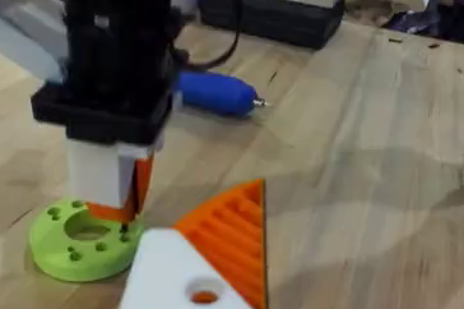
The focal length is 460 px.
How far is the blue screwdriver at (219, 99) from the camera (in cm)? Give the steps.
Physical size ~ 4.4 cm
Edge pixels: (217, 112), (225, 76)
Size in pixels = sqrt((225 - 217)**2 + (112 - 76)**2) = 37 px
Depth = focal length * physical size / size in pixels = 460 * 4.4 / 37 = 54.7 cm
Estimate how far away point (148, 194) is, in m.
0.44
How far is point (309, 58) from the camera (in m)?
0.76
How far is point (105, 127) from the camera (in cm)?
25.1
